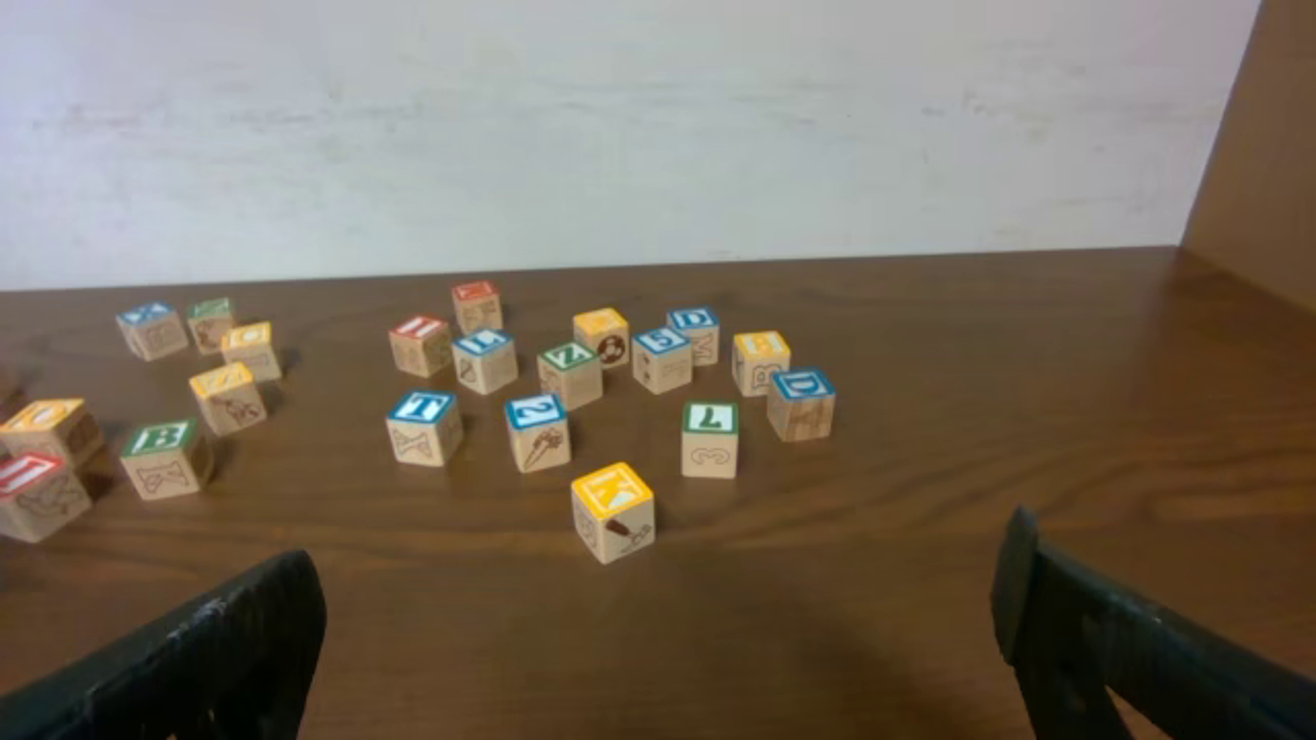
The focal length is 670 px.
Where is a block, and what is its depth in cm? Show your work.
Pixel: (609, 494)
Edges: (597, 470), (631, 552)
Span in pixels = √((631 - 597)² + (552 - 470)²) = 89 px
Real span ≈ 4.1 cm
Distance = focal length × real span / span in pixels = 670 × 4.1 / 89 = 30.9 cm
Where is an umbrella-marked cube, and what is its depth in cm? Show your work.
Pixel: (802, 397)
Edges: (801, 368), (801, 438)
Span in pixels = 438 - 368 = 70 px
Real span ≈ 4.1 cm
Distance = focal length × real span / span in pixels = 670 × 4.1 / 70 = 39.2 cm
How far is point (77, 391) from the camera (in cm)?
45.0
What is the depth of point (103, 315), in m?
0.549
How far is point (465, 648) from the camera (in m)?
0.275
